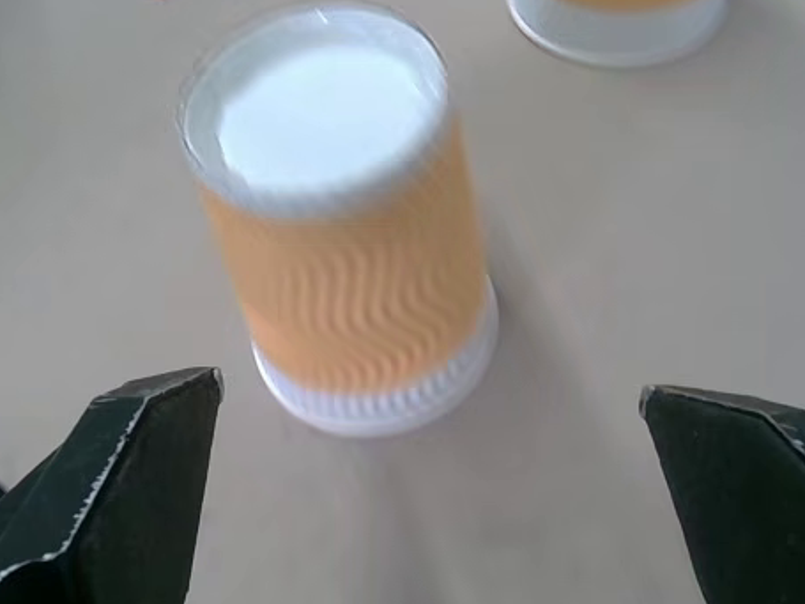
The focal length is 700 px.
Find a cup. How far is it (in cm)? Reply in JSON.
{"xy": [317, 124], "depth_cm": 13.9}
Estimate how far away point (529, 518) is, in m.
0.173
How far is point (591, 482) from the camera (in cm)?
17.4
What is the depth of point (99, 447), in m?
0.068
